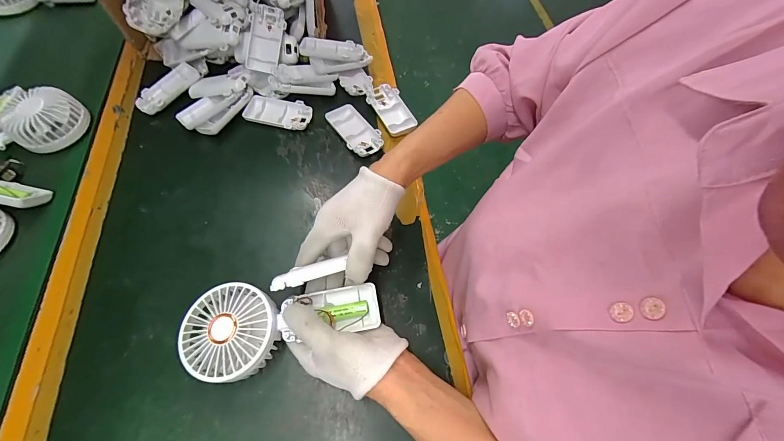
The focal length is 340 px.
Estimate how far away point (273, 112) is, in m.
0.491
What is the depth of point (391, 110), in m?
0.506
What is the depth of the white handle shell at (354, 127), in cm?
48.9
